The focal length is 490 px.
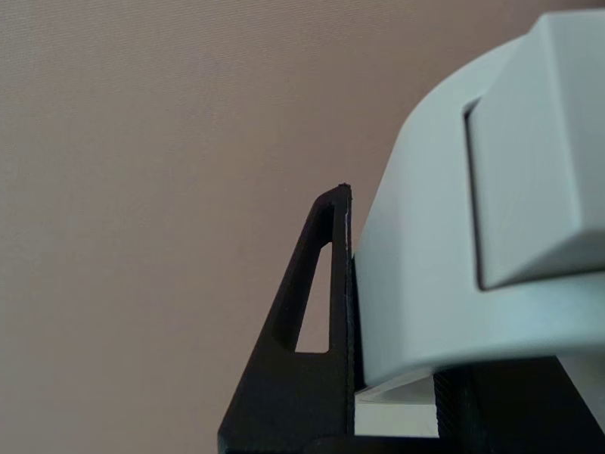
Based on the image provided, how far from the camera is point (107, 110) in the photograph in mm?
368

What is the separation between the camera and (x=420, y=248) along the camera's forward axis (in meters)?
0.071

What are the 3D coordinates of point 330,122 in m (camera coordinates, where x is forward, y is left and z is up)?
(0.427, -0.025, 0.090)

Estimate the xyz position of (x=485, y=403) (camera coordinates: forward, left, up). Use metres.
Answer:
(0.075, -0.029, -0.028)

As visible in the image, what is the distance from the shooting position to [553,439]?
0.069 meters

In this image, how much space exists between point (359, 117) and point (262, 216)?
0.125 meters

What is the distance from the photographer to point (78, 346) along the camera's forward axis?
1.555 feet

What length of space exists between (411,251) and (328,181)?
1.275 ft

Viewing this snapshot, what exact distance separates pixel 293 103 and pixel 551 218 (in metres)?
0.375

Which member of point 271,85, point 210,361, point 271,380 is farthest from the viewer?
point 210,361

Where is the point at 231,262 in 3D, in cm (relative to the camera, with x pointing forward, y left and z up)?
(47.5, 6.6, -3.3)

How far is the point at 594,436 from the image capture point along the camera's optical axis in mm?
70

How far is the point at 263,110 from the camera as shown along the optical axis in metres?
0.404

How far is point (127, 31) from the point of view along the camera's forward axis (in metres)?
0.344

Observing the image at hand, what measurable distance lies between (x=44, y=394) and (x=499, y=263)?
0.535 metres

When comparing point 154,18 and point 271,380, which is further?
point 154,18

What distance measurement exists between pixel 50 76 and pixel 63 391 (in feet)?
1.010

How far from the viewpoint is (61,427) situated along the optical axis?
0.523 meters

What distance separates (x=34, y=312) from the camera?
17.30 inches

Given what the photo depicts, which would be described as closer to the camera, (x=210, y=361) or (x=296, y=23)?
(x=296, y=23)

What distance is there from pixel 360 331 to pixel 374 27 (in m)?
0.350

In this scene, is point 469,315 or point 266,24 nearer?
point 469,315

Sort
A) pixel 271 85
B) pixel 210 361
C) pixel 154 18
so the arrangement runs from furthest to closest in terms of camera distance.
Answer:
pixel 210 361
pixel 271 85
pixel 154 18
